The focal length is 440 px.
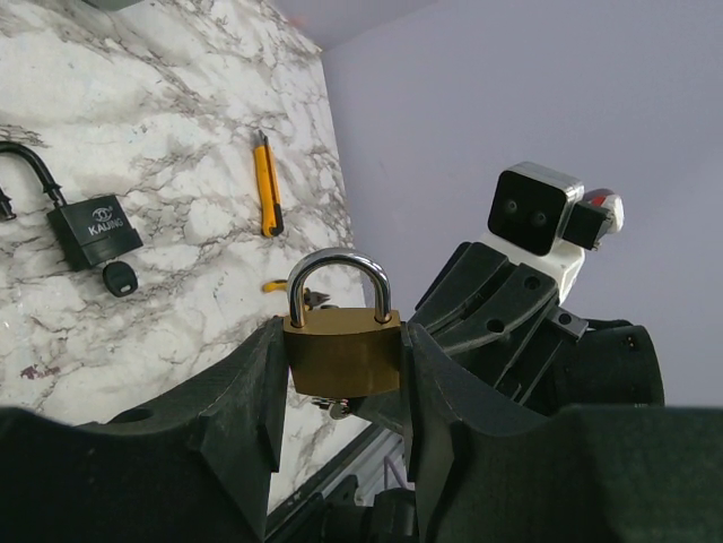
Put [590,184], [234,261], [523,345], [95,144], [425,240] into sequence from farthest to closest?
[425,240] > [590,184] > [234,261] > [95,144] > [523,345]

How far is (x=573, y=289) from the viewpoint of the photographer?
72.8cm

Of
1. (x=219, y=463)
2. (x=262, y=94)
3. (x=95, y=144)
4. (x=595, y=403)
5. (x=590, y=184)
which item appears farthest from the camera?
(x=590, y=184)

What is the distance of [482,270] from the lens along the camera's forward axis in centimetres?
22.8

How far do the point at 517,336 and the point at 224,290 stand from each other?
14.09 inches

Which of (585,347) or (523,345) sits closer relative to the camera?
(523,345)

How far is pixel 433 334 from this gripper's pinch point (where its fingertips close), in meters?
0.06

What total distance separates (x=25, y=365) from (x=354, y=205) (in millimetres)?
642

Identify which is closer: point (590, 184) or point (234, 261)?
point (234, 261)

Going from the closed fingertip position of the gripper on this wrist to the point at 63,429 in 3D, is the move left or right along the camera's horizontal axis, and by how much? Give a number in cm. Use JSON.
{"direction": "left", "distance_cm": 2.0}

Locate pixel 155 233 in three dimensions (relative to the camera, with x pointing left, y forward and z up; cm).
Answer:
(19.8, 41.6, 4.1)

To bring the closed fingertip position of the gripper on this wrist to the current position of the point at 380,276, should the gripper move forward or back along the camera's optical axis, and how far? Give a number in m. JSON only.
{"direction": "back", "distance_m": 0.021}

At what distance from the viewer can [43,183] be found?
31.8cm

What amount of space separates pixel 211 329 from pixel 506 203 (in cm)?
33.4

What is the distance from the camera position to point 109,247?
33.8 cm

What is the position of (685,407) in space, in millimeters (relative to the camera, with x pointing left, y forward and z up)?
(-25, 34, -10)

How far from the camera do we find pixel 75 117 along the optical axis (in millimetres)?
362

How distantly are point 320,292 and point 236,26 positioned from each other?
1.292ft

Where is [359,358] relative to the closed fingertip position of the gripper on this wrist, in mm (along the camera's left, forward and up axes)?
(-5, -18, -5)

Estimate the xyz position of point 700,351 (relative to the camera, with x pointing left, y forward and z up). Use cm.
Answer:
(-50.7, 66.2, -11.2)

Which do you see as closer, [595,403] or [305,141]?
[595,403]

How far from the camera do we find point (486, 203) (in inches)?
30.58

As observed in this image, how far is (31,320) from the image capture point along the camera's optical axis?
304 millimetres

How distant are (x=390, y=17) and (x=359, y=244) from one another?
0.43m

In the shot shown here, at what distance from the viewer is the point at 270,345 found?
4.66 inches

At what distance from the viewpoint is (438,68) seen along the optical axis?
2.627 ft

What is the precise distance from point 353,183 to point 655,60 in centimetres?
53.2
